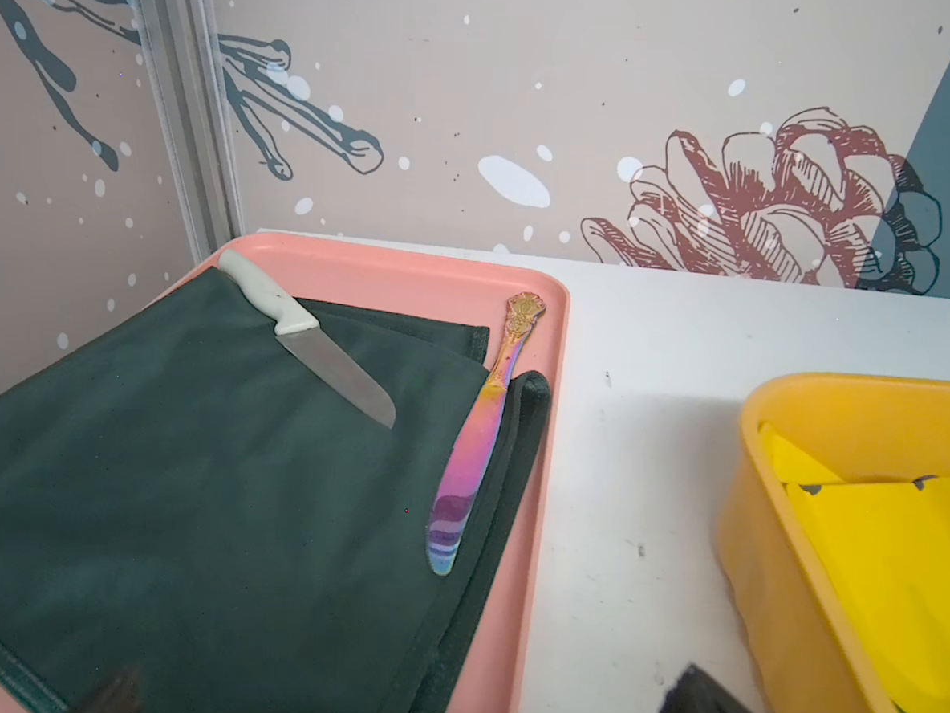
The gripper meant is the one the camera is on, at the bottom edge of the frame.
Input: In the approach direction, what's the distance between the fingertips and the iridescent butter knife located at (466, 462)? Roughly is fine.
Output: 0.16 meters
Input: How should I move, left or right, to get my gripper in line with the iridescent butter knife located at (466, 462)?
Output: Right
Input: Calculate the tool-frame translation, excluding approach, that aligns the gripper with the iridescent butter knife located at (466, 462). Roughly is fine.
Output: Right 0.03 meters, down 0.06 meters
